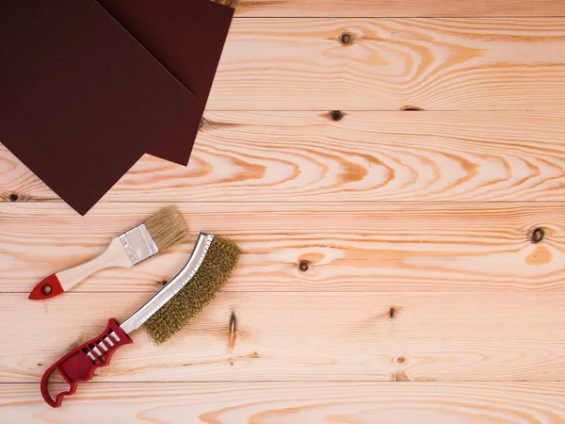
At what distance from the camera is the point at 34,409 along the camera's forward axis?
867 millimetres

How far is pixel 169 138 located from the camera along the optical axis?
0.85m

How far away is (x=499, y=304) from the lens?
87 cm

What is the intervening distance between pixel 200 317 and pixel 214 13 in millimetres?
483

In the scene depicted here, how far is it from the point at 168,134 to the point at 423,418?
2.05 feet

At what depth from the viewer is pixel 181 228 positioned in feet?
2.79

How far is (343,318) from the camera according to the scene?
868 mm

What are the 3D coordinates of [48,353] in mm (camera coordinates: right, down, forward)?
(-381, 231, 863)

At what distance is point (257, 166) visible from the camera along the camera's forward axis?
857mm

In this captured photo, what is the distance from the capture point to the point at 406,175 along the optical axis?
861 millimetres

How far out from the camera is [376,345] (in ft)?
2.86

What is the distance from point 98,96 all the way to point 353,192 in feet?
1.40

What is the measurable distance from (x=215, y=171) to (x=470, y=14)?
0.48 meters

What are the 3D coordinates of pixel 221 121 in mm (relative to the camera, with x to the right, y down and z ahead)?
(-98, -146, 855)

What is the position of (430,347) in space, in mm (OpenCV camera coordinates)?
(244, 222, 874)

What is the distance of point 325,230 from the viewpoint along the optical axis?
0.86 metres

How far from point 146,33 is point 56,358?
1.77 feet

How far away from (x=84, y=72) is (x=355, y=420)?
0.70 meters
